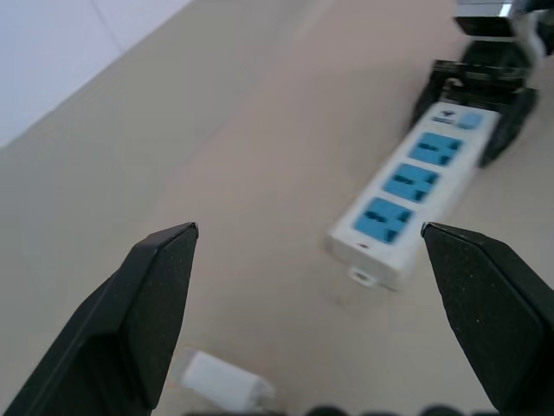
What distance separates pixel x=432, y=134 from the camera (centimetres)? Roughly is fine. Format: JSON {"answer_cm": 29}
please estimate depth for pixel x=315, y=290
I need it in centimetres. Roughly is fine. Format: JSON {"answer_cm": 27}
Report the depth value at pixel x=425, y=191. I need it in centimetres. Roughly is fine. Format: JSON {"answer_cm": 26}
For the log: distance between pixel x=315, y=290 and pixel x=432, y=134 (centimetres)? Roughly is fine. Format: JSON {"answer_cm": 16}
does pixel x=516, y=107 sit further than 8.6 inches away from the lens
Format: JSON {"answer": true}
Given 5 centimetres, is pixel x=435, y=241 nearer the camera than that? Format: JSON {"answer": false}
